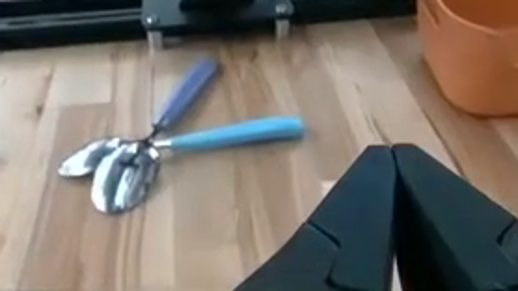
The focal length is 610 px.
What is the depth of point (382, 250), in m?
0.067
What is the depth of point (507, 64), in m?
0.390
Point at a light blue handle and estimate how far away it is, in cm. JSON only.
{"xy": [265, 129], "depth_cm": 40.1}
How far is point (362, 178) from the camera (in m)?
0.089
